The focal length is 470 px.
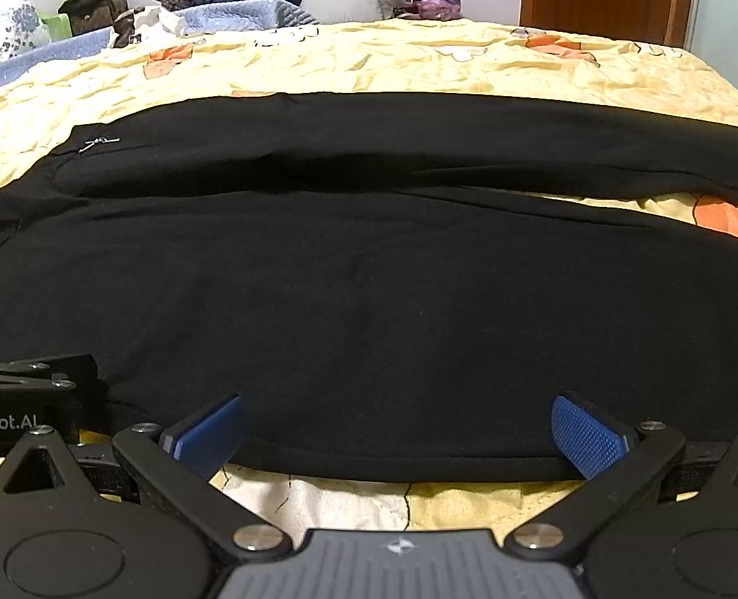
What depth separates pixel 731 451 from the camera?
6.6 cm

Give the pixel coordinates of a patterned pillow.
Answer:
(1, 19)

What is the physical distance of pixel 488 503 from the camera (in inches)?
6.01

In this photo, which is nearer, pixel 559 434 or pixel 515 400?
pixel 559 434

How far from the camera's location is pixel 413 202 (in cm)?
28.3

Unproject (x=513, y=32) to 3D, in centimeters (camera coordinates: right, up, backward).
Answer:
(21.2, 40.1, -60.9)

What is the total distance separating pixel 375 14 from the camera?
1730mm

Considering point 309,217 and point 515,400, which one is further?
point 309,217

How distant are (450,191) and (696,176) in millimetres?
191

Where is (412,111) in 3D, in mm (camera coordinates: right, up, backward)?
(30, 135, -322)

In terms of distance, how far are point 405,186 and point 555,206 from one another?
0.311ft

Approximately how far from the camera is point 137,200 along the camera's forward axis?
1.025ft

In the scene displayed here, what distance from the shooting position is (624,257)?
9.23 inches

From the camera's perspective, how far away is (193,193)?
311 millimetres

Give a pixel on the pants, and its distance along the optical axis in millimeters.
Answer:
[406,280], 235 millimeters

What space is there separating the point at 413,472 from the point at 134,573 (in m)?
0.12

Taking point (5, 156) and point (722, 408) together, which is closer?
point (722, 408)

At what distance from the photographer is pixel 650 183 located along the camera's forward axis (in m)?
0.28

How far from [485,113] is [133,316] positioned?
0.913 feet
